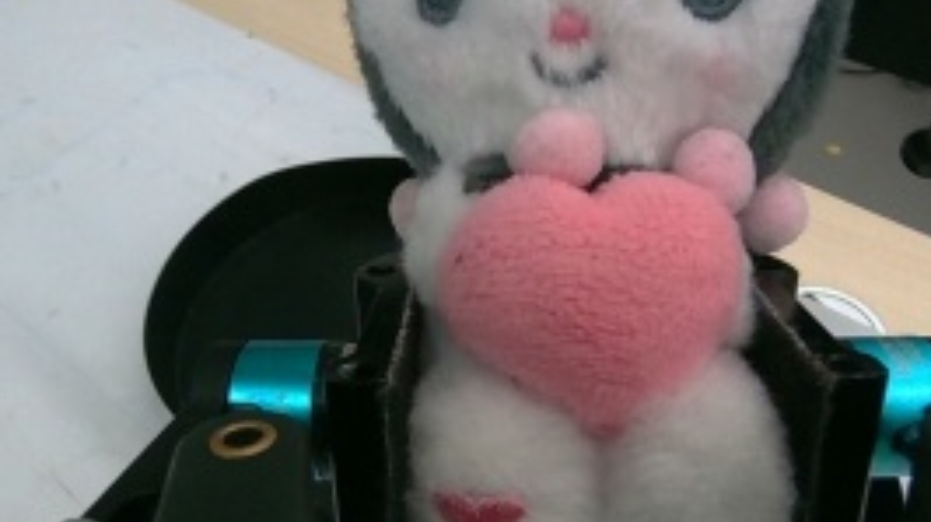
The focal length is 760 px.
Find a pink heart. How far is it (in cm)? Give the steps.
Position in the image: (589, 278)
Opposite edges: (480, 199), (710, 353)
Size in pixels = √((710 - 480)² + (353 - 199)²) = 277 px
Actual size ≈ 2.8 cm
Distance = focal length × actual size / size in pixels = 760 × 2.8 / 277 = 7.7 cm
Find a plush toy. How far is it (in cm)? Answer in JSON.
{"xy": [600, 1], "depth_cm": 7.6}
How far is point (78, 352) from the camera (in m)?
0.33
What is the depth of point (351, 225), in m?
0.36
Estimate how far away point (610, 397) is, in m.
0.07
